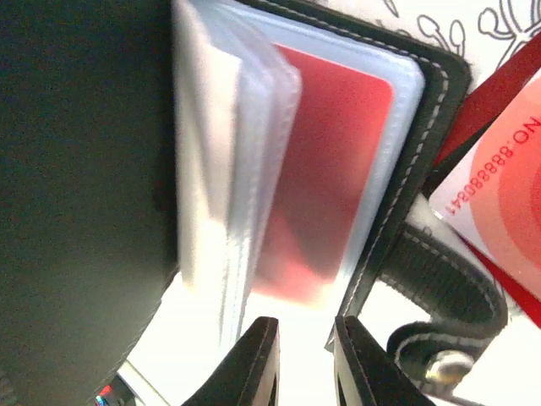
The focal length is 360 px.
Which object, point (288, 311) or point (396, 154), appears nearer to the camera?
point (396, 154)

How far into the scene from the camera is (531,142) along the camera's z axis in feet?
0.22

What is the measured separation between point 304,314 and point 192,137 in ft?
0.23

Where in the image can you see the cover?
(46, 169)

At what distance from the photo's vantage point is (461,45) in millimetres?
70

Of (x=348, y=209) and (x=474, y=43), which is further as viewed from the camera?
(x=348, y=209)

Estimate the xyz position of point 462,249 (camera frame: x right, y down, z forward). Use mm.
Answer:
(47, 11, 85)

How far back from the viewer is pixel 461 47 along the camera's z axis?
7.0 cm

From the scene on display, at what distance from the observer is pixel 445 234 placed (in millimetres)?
87

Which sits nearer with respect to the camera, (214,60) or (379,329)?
(214,60)

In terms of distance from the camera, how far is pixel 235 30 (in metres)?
0.08

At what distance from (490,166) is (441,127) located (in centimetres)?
1.3

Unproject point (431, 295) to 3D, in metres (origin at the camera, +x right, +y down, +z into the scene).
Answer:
(0.044, 0.025, 0.094)

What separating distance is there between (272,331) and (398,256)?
0.04 m

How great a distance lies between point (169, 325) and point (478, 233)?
0.20 meters

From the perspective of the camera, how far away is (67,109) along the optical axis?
69mm

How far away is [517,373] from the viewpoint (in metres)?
0.09

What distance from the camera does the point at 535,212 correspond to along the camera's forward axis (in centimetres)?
7.0
